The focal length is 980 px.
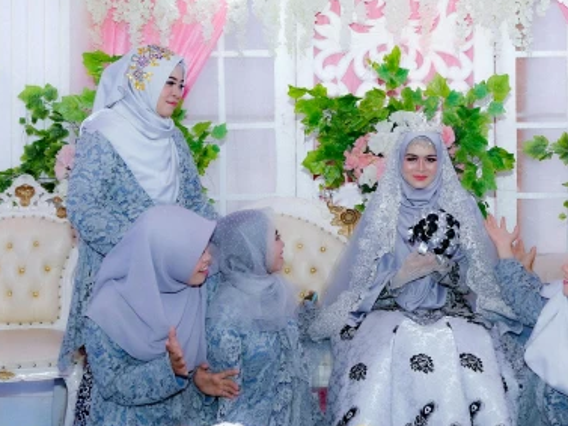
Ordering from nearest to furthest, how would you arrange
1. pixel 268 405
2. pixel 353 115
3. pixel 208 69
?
1. pixel 268 405
2. pixel 353 115
3. pixel 208 69

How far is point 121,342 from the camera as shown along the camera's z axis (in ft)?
11.7

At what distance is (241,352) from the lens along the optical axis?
12.1 ft

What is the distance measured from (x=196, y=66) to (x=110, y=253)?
7.90ft

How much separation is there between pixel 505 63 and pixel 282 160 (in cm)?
147

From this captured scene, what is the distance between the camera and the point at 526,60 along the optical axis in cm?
594

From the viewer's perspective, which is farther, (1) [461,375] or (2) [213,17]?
(2) [213,17]

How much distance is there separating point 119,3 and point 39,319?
6.28 feet

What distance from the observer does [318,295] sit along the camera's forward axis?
4.96m

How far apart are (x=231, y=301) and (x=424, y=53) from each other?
268 cm

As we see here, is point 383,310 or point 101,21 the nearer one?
point 383,310

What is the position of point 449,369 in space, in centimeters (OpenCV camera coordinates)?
(64, 60, 374)

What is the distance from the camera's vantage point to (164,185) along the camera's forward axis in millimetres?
4167

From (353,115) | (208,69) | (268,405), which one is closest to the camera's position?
(268,405)

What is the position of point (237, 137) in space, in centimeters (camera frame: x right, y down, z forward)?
(-28, -46, 602)

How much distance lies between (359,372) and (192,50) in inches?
109

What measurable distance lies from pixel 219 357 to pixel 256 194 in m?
2.38

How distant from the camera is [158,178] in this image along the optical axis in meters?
4.15

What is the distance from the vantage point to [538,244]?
19.4 ft

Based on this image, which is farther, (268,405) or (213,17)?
(213,17)

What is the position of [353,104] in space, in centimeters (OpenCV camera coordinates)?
(36, -57, 511)

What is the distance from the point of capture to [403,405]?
12.3ft

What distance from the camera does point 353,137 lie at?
5.11m
